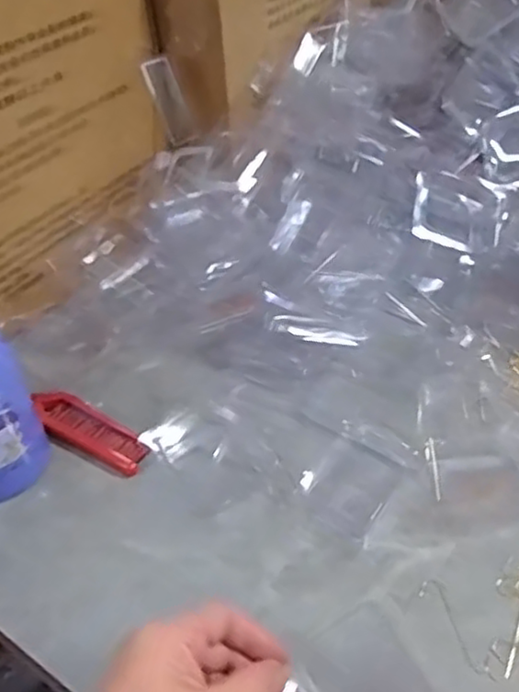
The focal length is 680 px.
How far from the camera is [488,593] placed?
0.435m

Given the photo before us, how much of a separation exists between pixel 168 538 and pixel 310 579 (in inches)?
3.96

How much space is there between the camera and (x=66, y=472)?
52.6cm

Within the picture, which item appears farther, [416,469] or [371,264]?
[371,264]

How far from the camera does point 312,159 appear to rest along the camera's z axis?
24.90 inches

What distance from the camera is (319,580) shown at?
1.476ft

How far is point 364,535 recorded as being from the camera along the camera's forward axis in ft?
1.542

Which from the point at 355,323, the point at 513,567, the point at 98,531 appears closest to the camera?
the point at 513,567

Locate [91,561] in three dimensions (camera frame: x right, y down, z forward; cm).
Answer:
(-10.7, 14.1, 47.3)

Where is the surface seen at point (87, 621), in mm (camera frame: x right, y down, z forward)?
(-101, 167, 441)

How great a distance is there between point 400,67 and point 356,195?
0.180 meters

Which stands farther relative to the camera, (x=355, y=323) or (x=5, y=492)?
(x=355, y=323)

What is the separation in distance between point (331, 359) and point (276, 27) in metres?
0.330

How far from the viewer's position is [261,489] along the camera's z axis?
496mm

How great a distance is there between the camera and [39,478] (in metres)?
0.525

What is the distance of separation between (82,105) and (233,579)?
399 mm

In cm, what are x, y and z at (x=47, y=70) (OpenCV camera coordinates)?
(-16.0, -21.3, 54.9)

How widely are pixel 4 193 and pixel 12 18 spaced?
0.419 ft

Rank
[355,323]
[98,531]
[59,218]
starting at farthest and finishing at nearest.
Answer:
[59,218]
[355,323]
[98,531]

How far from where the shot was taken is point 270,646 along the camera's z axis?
0.359 meters

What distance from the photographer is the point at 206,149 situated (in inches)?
24.80

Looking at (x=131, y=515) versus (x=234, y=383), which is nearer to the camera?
(x=131, y=515)

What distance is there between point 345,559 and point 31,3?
1.482 ft
